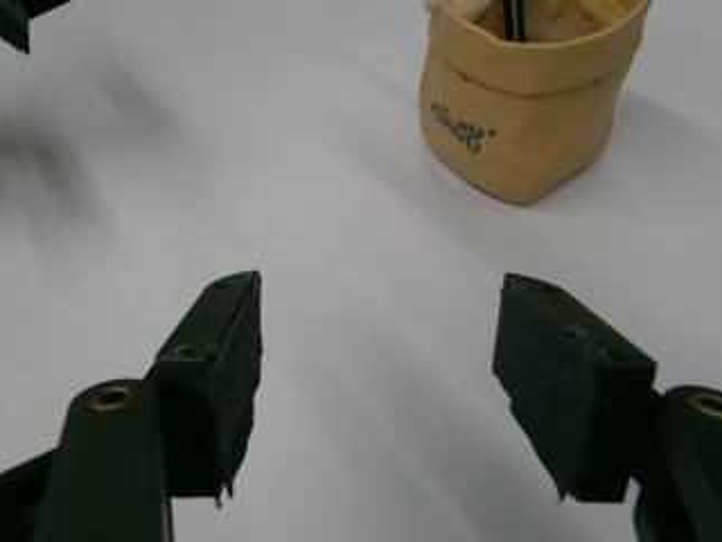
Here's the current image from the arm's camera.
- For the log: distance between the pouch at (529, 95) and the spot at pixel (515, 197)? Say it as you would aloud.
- Forty-nine millimetres
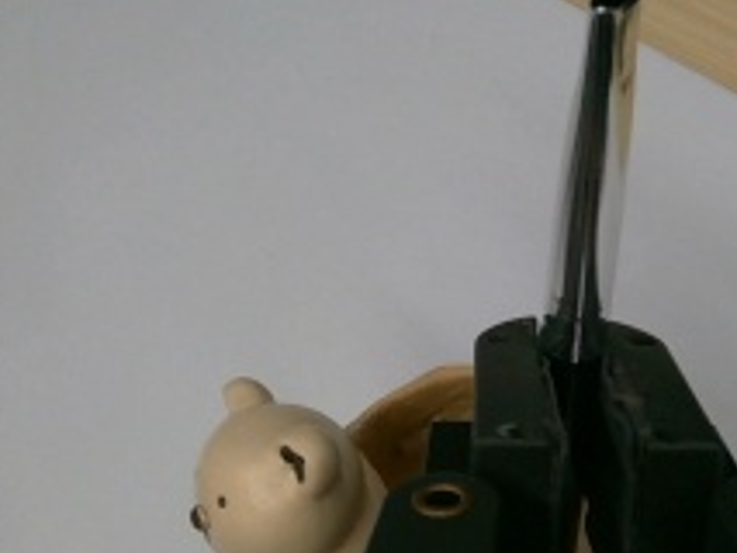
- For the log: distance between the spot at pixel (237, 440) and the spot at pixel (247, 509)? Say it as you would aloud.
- Eleven millimetres
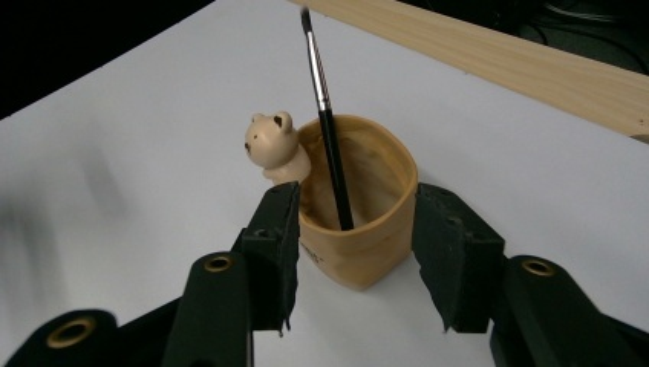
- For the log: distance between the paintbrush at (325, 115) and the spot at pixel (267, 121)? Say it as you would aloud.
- Thirty-six millimetres
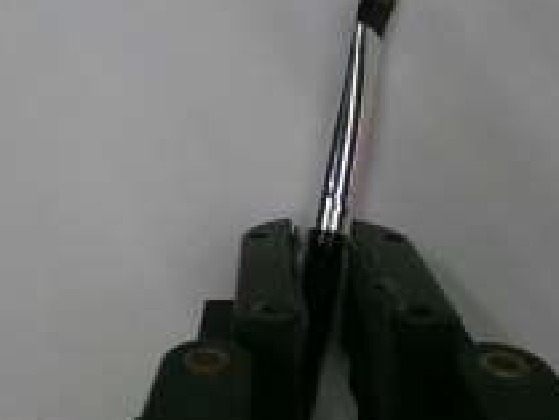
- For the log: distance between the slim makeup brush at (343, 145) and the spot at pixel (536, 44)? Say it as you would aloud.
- Forty-four millimetres
